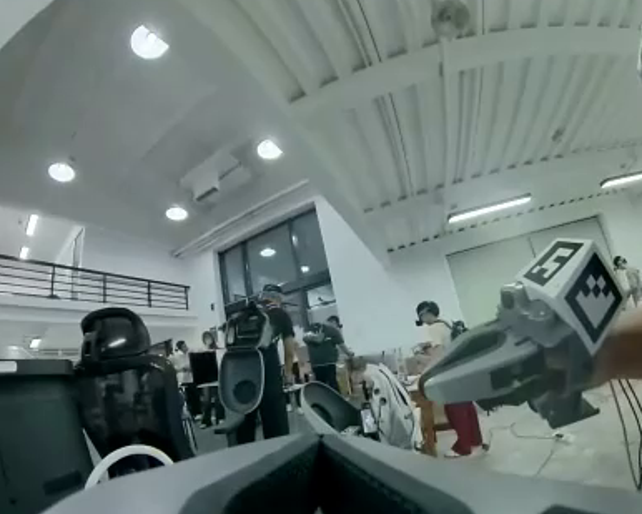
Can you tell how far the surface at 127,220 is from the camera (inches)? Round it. 211 in
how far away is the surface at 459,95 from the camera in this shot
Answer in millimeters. 1765 mm
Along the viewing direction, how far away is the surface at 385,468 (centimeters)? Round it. 6 cm
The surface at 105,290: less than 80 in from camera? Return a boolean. False
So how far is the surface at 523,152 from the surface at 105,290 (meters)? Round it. 7.80 m
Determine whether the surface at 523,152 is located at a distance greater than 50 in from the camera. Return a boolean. True
